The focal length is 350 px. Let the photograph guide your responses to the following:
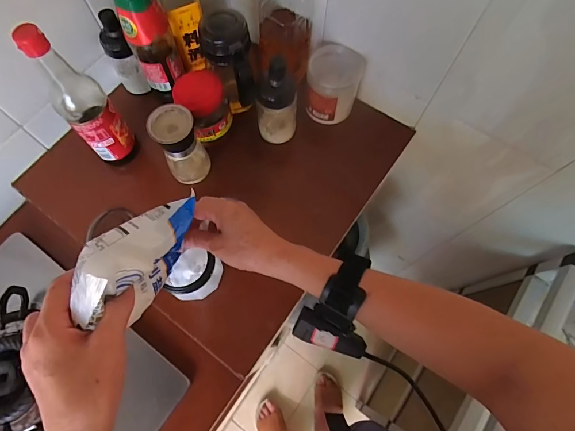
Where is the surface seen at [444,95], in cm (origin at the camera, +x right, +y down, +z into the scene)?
(37.4, -28.9, 85.9)

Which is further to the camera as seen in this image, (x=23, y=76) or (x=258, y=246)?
(x=23, y=76)

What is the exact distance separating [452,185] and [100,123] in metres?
0.769

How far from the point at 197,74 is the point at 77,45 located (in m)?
0.222

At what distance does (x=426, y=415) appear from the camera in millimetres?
744

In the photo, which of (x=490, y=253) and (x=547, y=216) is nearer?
(x=547, y=216)

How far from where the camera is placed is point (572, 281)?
1.960 ft

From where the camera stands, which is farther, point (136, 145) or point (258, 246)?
point (136, 145)

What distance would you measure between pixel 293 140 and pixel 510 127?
1.353ft

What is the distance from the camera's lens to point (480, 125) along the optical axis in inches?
30.12

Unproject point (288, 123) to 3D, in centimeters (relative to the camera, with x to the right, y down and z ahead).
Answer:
(0.1, -15.5, 58.9)

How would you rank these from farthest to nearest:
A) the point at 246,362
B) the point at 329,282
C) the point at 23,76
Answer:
the point at 23,76
the point at 246,362
the point at 329,282

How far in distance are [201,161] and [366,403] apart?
96.5 cm

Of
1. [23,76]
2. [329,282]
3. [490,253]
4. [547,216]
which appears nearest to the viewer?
[329,282]

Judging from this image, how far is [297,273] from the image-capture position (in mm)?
338

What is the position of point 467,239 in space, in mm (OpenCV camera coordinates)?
(439, 58, 880)

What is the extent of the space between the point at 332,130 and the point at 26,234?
578mm

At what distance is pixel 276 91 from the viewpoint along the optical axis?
0.517 meters

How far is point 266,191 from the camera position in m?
0.722

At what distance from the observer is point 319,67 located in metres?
0.607

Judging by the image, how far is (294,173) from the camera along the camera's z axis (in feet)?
2.342

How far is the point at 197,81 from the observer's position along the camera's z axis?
1.655ft

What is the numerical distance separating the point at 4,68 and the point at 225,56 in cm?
33.2
